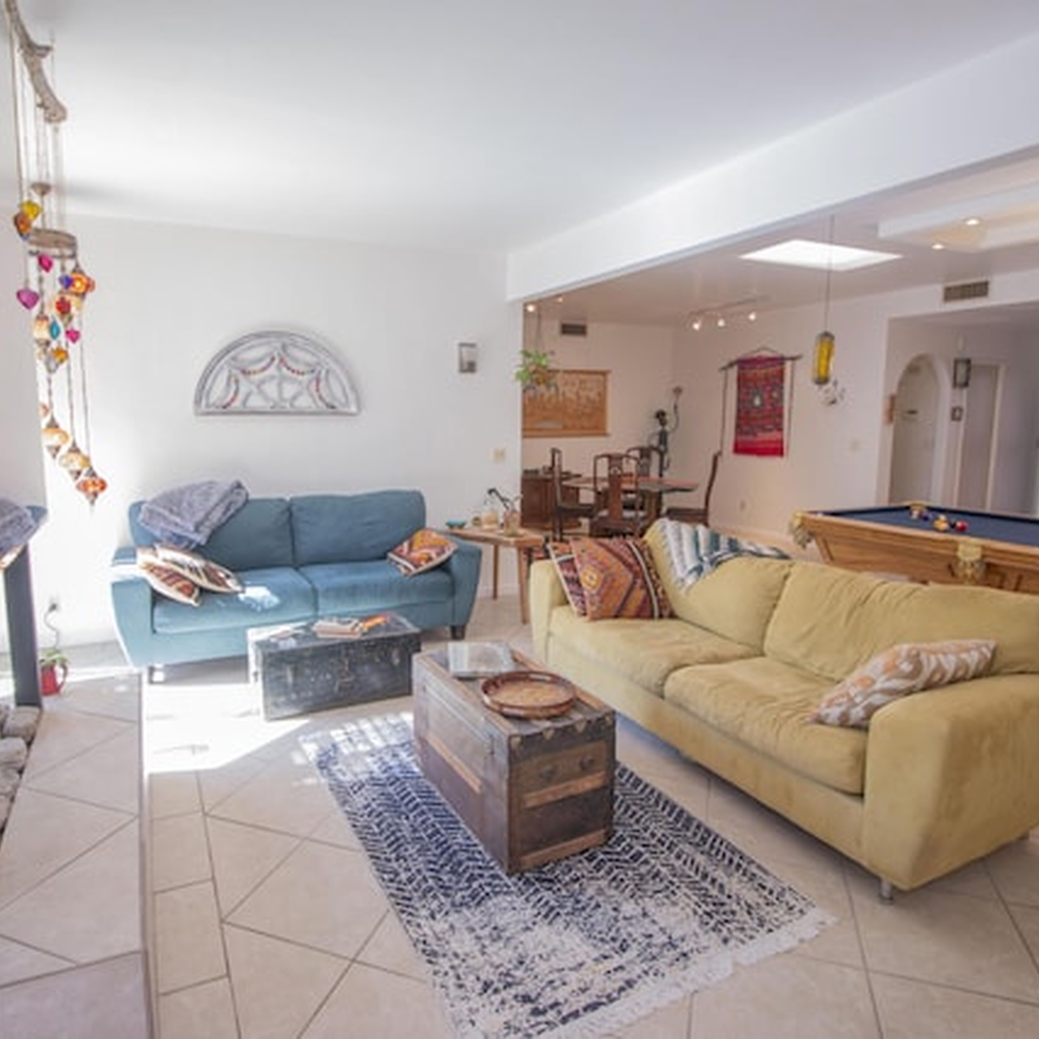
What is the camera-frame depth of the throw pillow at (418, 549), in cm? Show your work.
Edges: (400, 572), (449, 535)
Physical size parallel to the image plane ≈ 36.5 cm
Size in the image = sqrt((449 - 400)^2 + (572 - 535)^2) = 61 px
Focal length ≈ 730 px
Depth = focal length * physical size / size in the image = 730 * 36.5 / 61 = 436.8 cm
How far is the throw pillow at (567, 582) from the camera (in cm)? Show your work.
Edges: (554, 541), (586, 616)
Physical size parallel to the image plane ≈ 38.5 cm
Size in the image = sqrt((586 - 554)^2 + (616 - 541)^2) = 82 px
Depth = focal length * physical size / size in the image = 730 * 38.5 / 82 = 342.7 cm
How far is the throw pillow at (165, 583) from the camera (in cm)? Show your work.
Edges: (137, 563), (199, 601)
Physical size parallel to the image plane ≈ 35.1 cm
Size in the image = sqrt((199 - 137)^2 + (601 - 563)^2) = 73 px
Depth = focal length * physical size / size in the image = 730 * 35.1 / 73 = 351.0 cm
